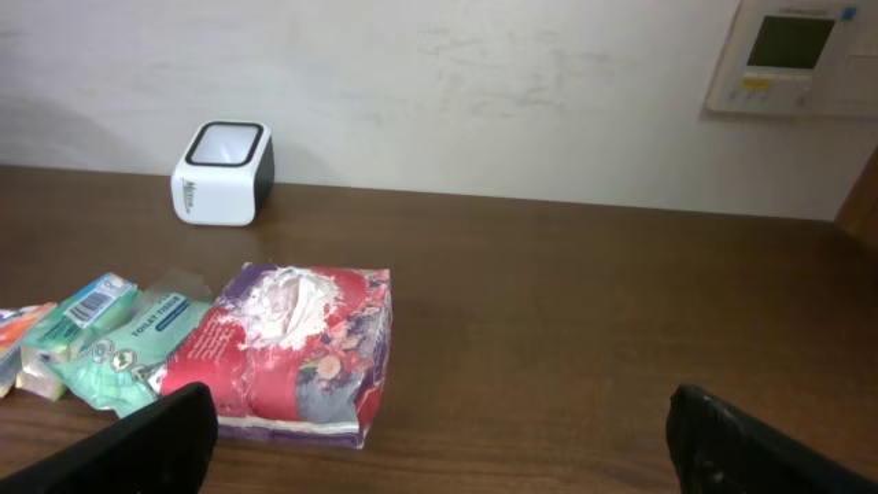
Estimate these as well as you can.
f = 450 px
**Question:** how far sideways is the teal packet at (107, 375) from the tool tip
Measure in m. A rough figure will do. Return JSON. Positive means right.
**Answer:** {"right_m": -0.19}

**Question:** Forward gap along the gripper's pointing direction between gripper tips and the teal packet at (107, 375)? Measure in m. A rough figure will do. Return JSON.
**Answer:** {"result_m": 0.13}

